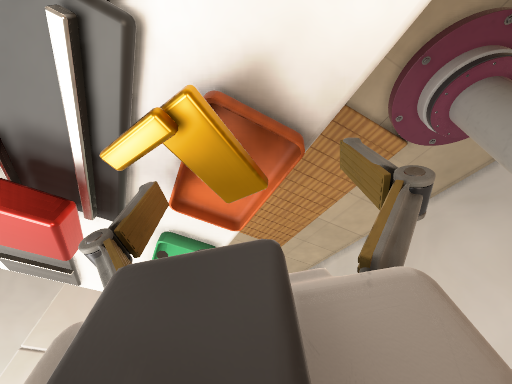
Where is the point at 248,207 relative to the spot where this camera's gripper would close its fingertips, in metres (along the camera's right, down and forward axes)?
(-0.002, 0.031, 0.052)

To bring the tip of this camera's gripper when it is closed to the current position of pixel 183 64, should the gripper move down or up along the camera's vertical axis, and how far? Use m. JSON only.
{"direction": "up", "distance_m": 0.066}

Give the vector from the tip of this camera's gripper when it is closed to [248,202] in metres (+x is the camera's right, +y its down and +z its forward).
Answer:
(-0.002, 0.025, 0.048)

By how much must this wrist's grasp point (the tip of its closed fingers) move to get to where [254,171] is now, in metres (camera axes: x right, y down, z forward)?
(0.005, 0.003, -0.049)

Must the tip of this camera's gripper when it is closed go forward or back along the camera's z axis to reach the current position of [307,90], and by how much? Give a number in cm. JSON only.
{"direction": "back", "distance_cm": 3.2}

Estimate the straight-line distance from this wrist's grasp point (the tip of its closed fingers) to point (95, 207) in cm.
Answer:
17.9

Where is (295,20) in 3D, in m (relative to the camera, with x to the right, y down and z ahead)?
(0.021, -0.092, 0.115)

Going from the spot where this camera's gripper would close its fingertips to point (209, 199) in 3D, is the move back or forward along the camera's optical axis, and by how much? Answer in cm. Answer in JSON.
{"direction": "forward", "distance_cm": 5.1}

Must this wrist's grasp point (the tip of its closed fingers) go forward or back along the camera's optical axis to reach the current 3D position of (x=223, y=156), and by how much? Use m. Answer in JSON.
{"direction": "back", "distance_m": 0.056}

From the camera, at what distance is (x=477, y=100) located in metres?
0.668

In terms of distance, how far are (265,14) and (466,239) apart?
4.646ft

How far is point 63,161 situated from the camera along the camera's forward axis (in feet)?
0.623

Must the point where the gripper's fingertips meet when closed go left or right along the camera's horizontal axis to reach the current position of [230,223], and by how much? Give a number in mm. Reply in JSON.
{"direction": "left", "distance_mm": 22}

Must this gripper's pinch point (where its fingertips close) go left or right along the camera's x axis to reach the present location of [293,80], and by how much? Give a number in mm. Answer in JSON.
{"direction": "right", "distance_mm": 30}

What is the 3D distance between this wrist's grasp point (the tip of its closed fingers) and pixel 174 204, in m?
0.094

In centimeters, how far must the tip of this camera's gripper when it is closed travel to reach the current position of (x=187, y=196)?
8.5

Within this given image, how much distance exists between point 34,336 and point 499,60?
2639 mm

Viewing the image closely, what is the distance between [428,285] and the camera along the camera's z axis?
0.045 metres

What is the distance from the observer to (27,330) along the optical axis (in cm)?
184.5

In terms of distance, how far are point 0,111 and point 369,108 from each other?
1.072 m
